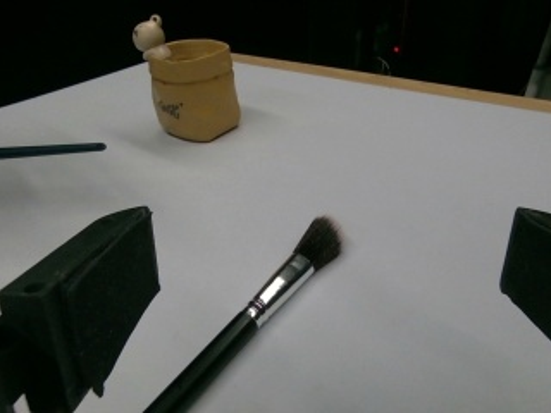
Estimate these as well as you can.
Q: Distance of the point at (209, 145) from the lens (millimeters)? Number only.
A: 353
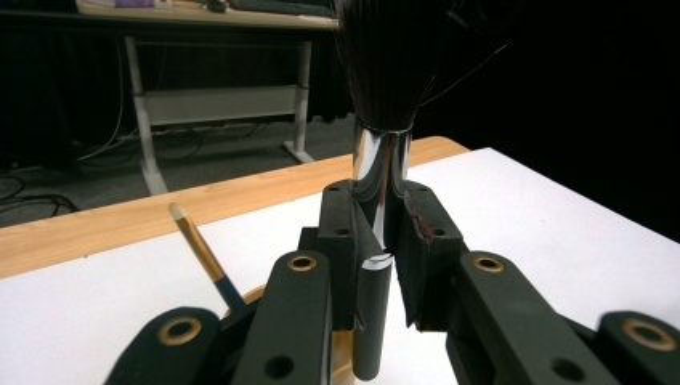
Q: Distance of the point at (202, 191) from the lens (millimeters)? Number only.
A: 426
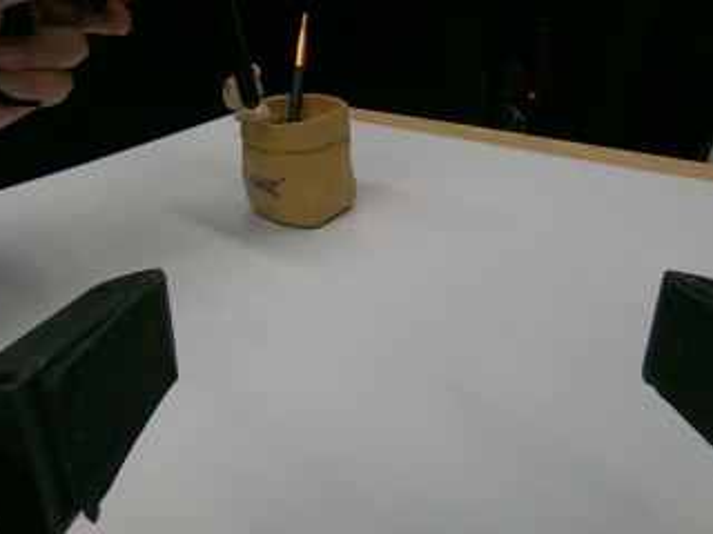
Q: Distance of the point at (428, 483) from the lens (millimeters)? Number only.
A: 174
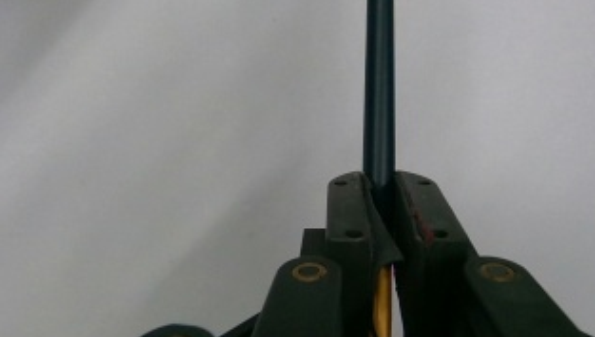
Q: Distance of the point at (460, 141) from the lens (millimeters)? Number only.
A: 155
